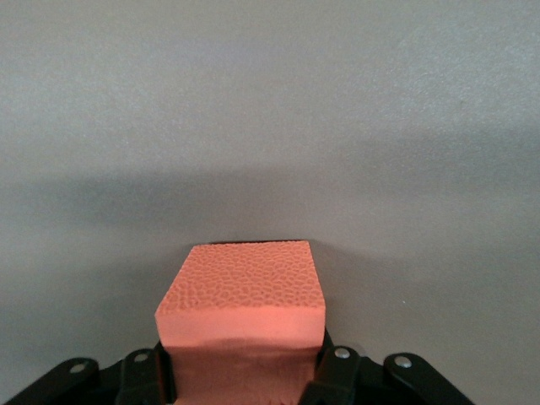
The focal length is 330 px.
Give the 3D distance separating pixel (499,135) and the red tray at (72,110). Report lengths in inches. The camera can't see the red tray from here.
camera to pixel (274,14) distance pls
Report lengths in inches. Pixel (274,14) sits 5.8 inches from the camera.
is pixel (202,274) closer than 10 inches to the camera yes
